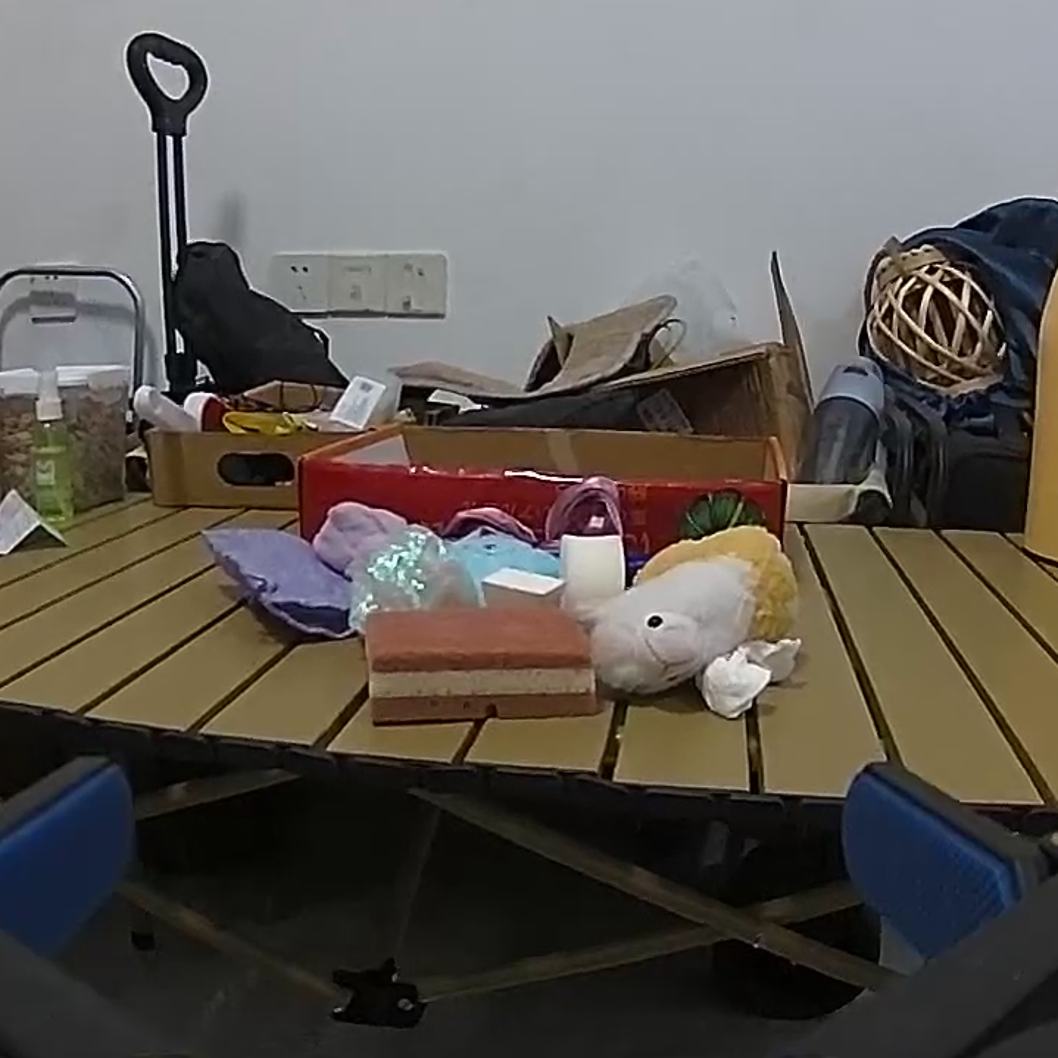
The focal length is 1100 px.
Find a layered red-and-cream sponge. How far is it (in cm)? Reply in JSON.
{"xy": [483, 665], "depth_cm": 47.1}
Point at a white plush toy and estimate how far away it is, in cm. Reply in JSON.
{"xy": [674, 626], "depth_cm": 48.1}
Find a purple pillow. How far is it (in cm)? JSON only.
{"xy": [277, 577], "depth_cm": 58.6}
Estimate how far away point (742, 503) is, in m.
0.674
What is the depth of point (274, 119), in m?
1.479
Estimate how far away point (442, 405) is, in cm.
110.0
